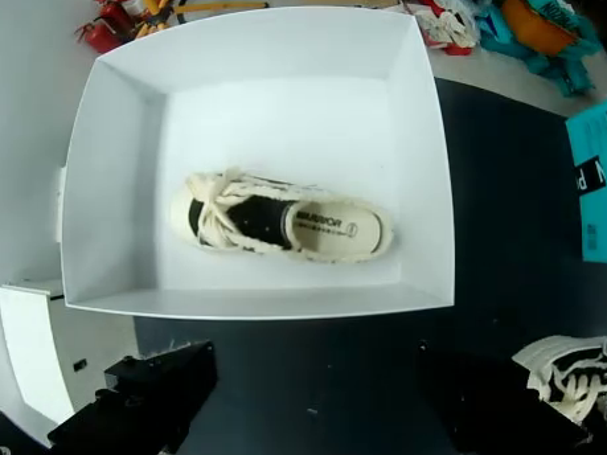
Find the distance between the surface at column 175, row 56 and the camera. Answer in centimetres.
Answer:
28
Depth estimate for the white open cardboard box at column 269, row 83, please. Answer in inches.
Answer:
14
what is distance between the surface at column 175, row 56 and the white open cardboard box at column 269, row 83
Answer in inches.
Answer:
5
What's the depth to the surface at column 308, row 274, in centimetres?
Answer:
34
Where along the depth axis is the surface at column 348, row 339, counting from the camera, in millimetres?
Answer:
332
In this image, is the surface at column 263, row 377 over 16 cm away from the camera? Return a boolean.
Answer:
true
